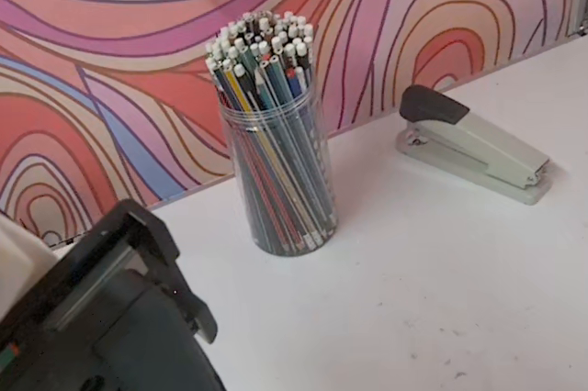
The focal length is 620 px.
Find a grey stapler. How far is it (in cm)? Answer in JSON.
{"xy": [454, 139], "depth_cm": 57.5}
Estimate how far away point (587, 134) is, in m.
0.586
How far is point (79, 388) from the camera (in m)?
0.154
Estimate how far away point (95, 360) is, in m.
0.149
